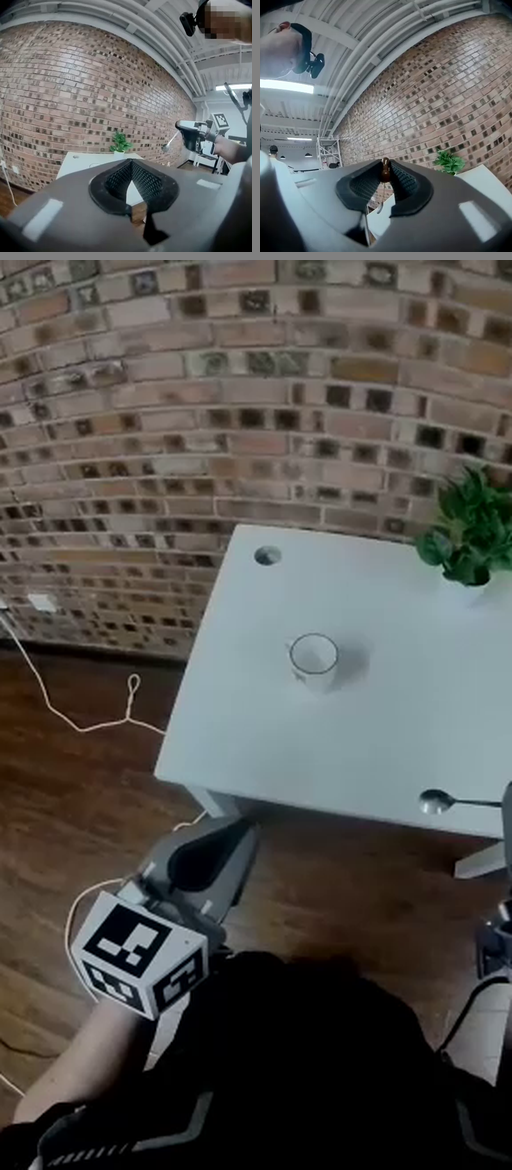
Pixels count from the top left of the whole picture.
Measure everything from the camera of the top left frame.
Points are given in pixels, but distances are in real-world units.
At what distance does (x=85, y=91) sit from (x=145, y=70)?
93.7 cm

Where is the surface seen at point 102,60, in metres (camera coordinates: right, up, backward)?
(-0.278, 0.745, -0.671)

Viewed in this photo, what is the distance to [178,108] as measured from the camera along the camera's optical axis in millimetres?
1494

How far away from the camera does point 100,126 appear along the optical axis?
2.504 feet

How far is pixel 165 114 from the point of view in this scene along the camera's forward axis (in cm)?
125.8

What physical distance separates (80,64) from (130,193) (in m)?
1.169

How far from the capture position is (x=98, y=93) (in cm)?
71.4

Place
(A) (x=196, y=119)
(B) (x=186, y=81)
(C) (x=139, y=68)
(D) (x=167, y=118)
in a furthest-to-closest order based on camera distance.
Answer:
(A) (x=196, y=119)
(B) (x=186, y=81)
(D) (x=167, y=118)
(C) (x=139, y=68)

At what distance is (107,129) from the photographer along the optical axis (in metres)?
0.800

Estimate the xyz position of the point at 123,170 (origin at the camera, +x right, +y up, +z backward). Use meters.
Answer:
(-0.003, -0.058, -0.088)

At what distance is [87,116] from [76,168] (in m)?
0.470

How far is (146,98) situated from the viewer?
3.305 ft

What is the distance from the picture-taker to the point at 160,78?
112.7 centimetres

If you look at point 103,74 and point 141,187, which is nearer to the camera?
point 141,187

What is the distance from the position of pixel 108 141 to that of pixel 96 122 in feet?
0.801

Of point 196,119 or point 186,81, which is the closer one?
point 186,81

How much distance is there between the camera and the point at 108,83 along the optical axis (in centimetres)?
74.3
